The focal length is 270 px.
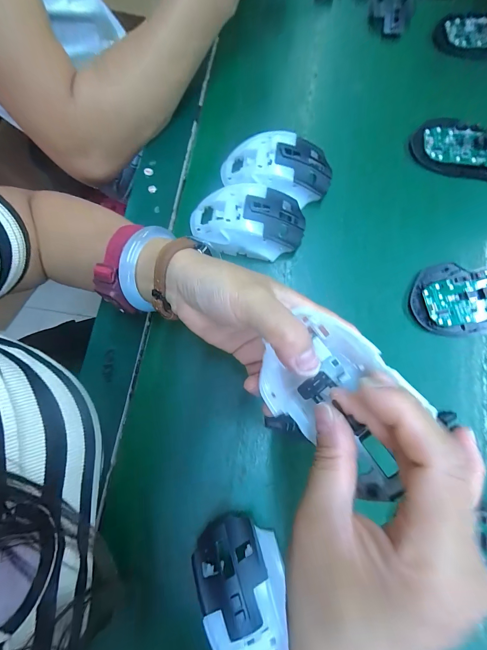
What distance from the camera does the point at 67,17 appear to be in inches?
13.71

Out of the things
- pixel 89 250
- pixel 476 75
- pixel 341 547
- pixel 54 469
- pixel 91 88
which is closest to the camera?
pixel 341 547

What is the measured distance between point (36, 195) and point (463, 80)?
0.551m

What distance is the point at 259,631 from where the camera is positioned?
195 mm

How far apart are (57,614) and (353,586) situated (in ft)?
0.580

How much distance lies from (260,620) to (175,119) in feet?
1.569

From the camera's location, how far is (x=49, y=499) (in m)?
0.175

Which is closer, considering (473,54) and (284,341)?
(284,341)

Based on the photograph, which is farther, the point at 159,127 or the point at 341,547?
the point at 159,127

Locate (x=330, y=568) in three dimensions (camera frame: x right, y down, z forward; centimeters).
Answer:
(3.5, 9.5, 10.7)

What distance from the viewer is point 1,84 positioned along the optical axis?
0.243m

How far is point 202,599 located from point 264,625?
0.156 ft

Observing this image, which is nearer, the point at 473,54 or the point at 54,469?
the point at 54,469

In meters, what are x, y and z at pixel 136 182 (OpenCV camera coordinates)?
(-0.120, -0.162, 0.309)

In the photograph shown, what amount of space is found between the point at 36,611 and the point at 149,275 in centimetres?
20.4

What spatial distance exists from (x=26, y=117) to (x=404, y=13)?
465 millimetres

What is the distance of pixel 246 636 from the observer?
19.4 cm

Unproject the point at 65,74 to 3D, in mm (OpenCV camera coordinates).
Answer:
(-164, -232, 255)

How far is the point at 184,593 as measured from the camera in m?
0.227

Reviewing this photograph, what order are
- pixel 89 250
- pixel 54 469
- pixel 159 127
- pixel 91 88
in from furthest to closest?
pixel 159 127, pixel 91 88, pixel 89 250, pixel 54 469

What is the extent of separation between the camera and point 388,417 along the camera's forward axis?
4.22 inches

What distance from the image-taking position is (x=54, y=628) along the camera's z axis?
0.529ft

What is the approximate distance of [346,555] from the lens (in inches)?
4.19
